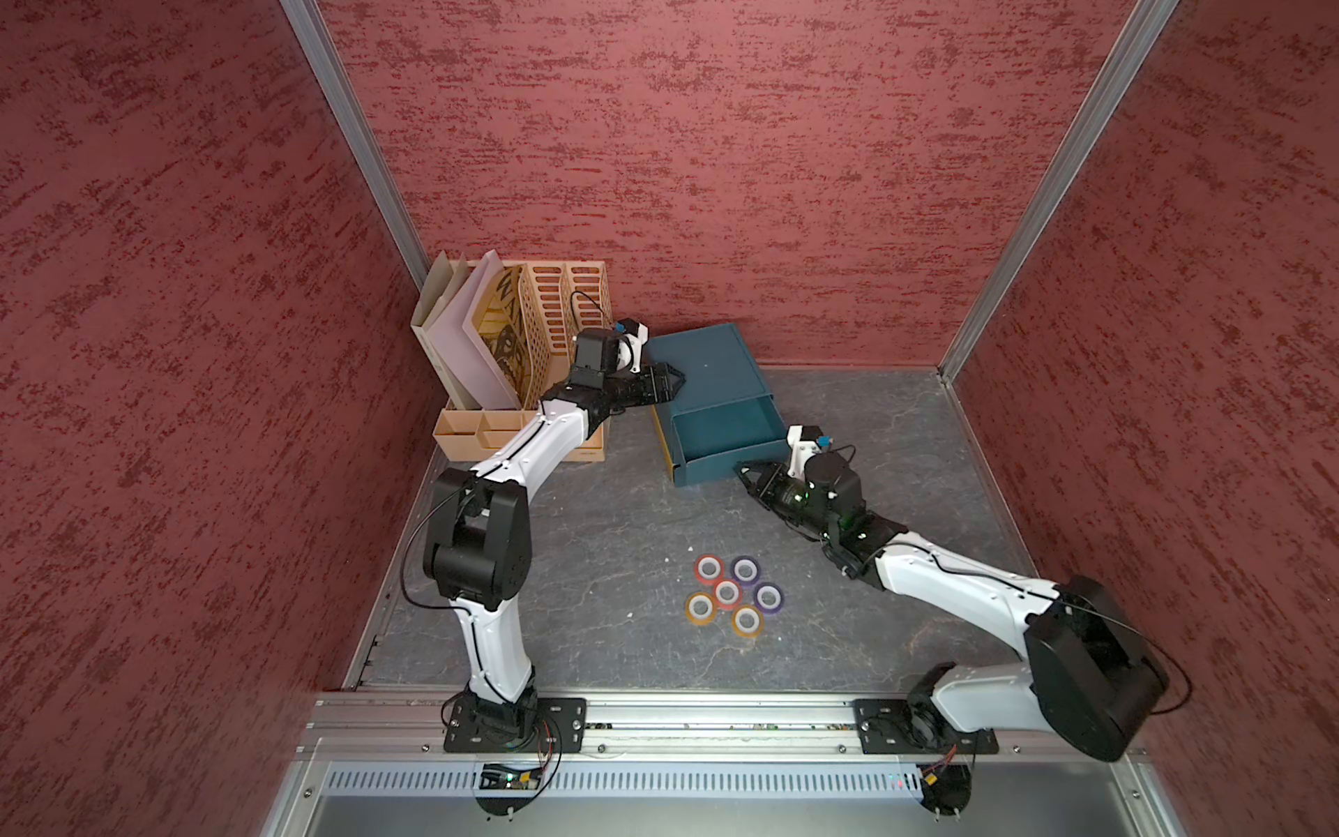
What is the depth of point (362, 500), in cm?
87.7
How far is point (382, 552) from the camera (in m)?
0.942
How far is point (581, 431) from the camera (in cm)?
66.8
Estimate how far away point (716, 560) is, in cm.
91.7
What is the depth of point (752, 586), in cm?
89.4
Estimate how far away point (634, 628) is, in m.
0.850
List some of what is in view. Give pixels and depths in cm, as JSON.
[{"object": "pink folder", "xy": [478, 387], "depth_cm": 99.8}, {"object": "orange tape roll", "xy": [747, 621], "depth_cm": 86.0}]
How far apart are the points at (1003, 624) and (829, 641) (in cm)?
40.2
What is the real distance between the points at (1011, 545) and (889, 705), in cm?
42.4
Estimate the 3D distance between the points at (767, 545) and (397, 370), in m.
0.791
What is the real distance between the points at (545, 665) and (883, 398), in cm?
90.1
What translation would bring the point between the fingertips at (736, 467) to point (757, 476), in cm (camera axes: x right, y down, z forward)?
2.9, 1.0, -2.9
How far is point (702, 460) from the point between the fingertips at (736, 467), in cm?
6.7
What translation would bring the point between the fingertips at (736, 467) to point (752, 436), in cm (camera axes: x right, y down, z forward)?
3.7, -4.9, 8.1
